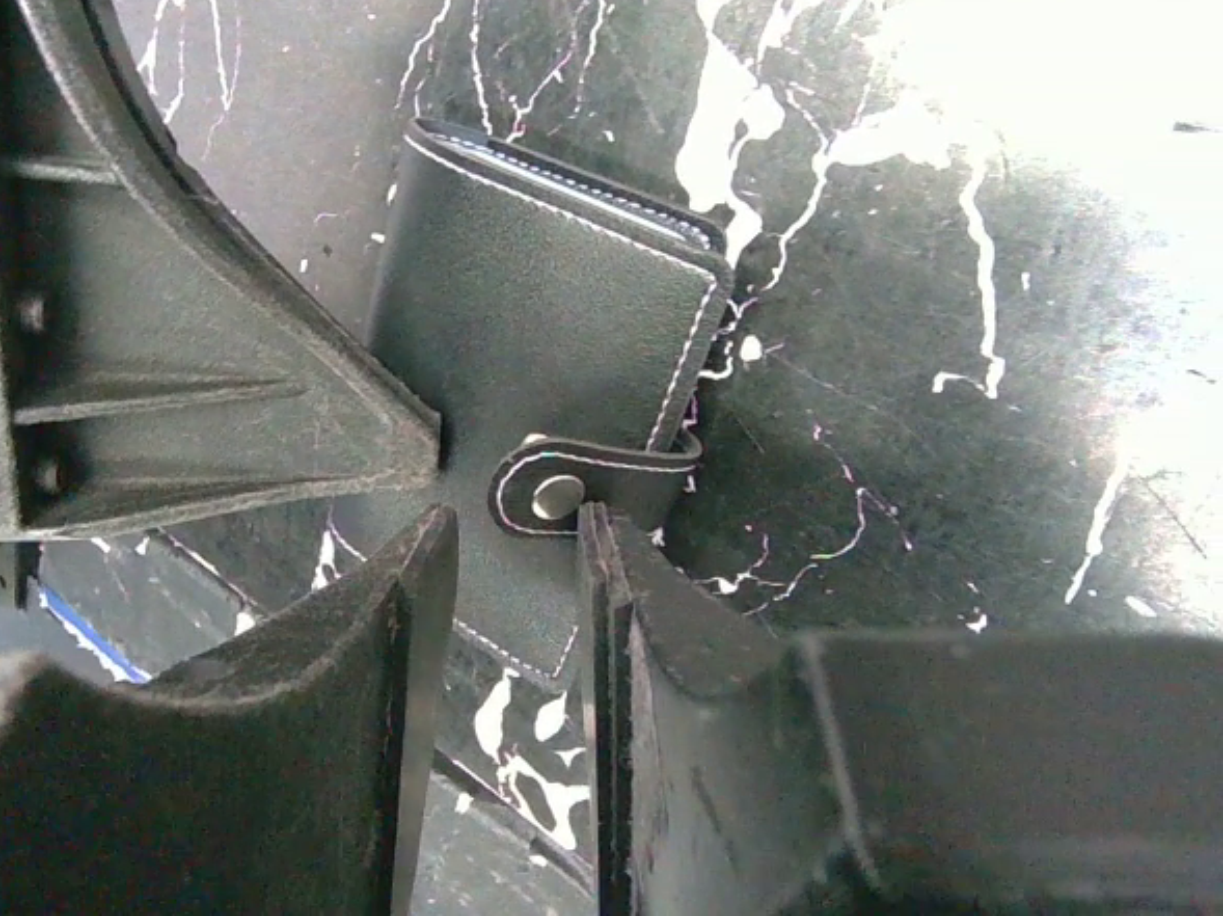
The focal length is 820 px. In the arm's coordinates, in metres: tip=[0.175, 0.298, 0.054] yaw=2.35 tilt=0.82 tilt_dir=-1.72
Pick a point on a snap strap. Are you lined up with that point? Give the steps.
Snap strap: pixel (569, 487)
Where the gripper would land, going straight down: (545, 501)
Error right in the image ≈ 0.003 m
Error up in the image ≈ 0.003 m
Image right, in the arm's axes = (cos(yaw), sin(yaw)) = (cos(2.35), sin(2.35)) = (-0.703, 0.711)
Image up, in the arm's axes = (-sin(yaw), cos(yaw)) = (-0.711, -0.703)
Move = error right · image right + error up · image up = 0.003 · (-0.703, 0.711) + 0.003 · (-0.711, -0.703) = (-0.004, 0.000) m
New position = tip + move = (0.175, 0.298) + (-0.004, 0.000) = (0.171, 0.298) m
Distance to move = √((-0.004)² + 0.000²) = 0.004 m
Lined up (within 0.02 m)? 0.004 < 0.02, so yes
